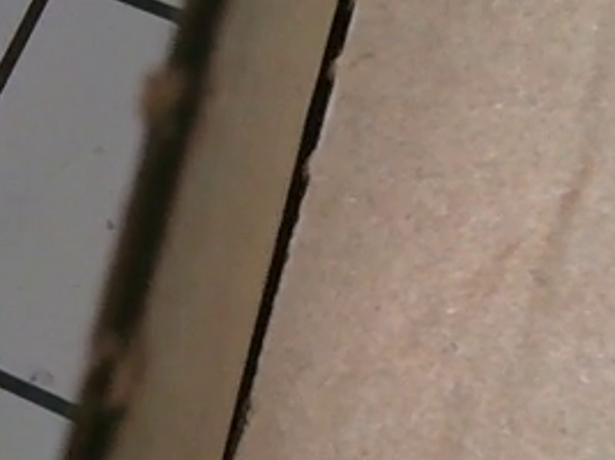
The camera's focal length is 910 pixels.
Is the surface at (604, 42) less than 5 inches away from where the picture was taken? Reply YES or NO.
YES

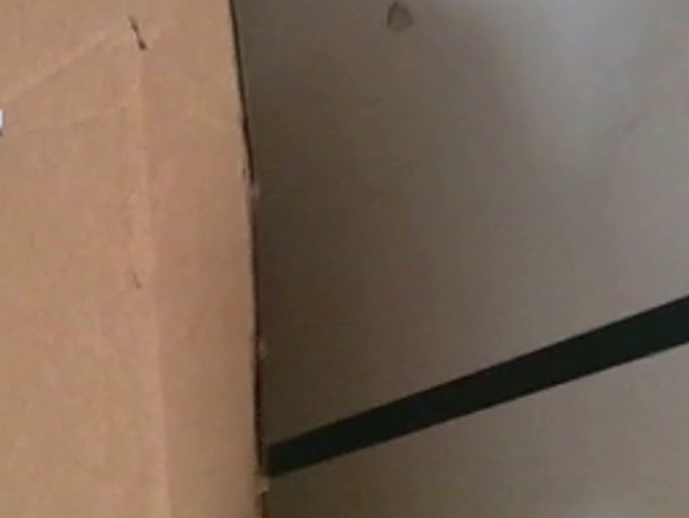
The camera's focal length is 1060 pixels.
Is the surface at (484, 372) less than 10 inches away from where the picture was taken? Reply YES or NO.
YES

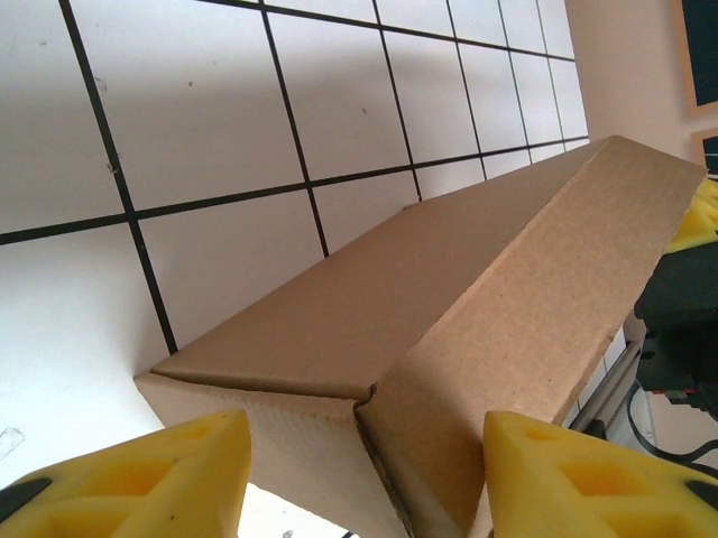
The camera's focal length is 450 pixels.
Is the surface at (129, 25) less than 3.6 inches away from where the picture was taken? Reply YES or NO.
NO

